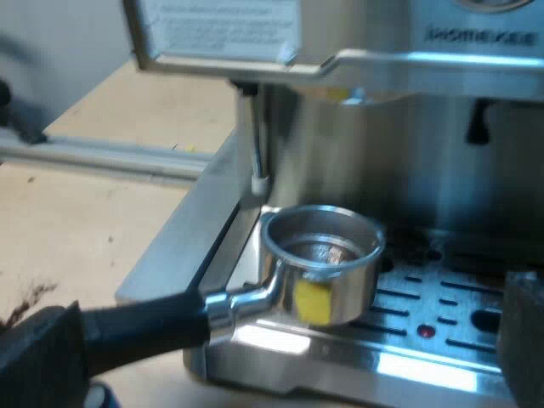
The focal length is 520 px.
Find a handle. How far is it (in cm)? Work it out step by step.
Pixel: (123, 335)
Edges: (140, 303), (150, 356)
Span in the image = sqrt((150 - 140)^2 + (356 - 303)^2) = 54 px
Physical span ≈ 2.3 cm
Distance = focal length * physical span / span in the image = 520 * 2.3 / 54 = 22.1 cm
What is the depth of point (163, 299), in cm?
23.1
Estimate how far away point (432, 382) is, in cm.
30.9
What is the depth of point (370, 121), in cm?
36.0
